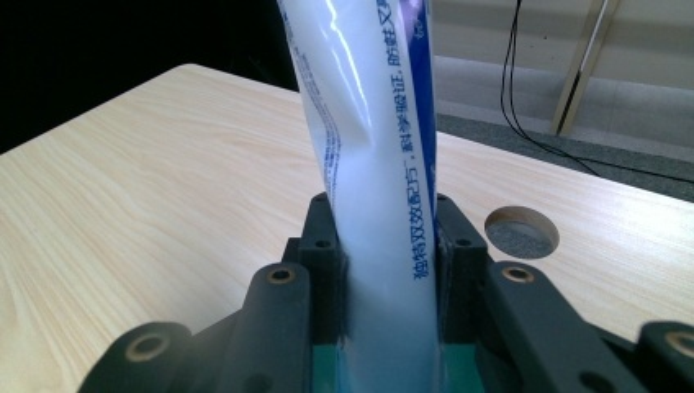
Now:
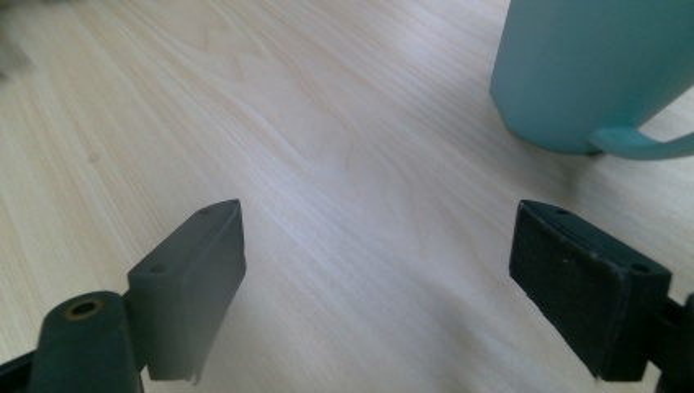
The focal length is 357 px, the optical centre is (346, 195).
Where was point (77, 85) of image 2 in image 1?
out of view
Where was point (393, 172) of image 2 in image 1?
out of view
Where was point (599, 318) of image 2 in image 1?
on the gripper
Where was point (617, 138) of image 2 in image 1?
out of view
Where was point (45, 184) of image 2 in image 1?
out of view
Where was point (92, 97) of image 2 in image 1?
out of view
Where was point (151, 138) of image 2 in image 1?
out of view
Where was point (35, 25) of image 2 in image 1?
out of view
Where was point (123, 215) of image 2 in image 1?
out of view
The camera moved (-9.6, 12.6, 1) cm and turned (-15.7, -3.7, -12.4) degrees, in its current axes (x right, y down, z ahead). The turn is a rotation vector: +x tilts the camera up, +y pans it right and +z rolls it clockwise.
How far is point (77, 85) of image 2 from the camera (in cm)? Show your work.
Same point in image 1: out of view, so can't triangulate
Estimated depth ≈ 21.6 cm
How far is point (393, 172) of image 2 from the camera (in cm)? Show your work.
Same point in image 1: out of view, so can't triangulate
Estimated depth ≈ 17.1 cm
